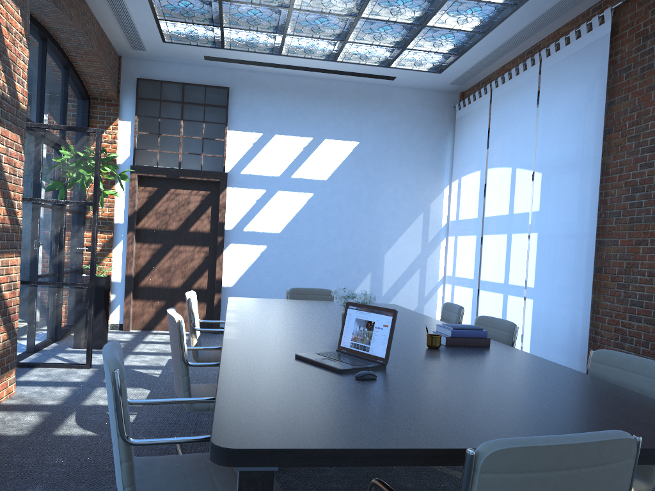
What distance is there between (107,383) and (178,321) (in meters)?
1.26

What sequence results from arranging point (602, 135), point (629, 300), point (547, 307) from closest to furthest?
point (629, 300)
point (602, 135)
point (547, 307)

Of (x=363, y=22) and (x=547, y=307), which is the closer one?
(x=547, y=307)

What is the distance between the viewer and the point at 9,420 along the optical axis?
4077mm

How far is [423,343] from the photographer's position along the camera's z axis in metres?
3.52

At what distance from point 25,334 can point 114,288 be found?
2649mm

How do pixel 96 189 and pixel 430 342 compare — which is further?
pixel 96 189

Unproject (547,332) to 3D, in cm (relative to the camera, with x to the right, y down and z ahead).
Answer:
(237, 70, 611)

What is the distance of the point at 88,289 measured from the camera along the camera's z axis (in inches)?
229

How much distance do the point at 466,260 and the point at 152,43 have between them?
531 cm

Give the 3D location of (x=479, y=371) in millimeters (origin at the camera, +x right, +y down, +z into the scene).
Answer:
(735, 502, 2742)

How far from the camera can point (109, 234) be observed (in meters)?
8.28

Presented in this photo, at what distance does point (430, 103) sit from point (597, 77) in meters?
3.78

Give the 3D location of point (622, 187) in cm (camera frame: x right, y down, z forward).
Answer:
(268, -73, 514)

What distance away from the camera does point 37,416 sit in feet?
13.8

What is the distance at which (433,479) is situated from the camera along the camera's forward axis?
11.3ft

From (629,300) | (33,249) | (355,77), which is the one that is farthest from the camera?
(355,77)

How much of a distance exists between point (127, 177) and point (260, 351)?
4.79m

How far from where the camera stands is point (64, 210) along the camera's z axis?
576cm

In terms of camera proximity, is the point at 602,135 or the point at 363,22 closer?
the point at 602,135

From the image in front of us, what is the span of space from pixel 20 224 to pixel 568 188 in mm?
5182

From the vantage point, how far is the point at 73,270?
228 inches

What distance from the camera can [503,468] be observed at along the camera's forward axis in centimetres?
136
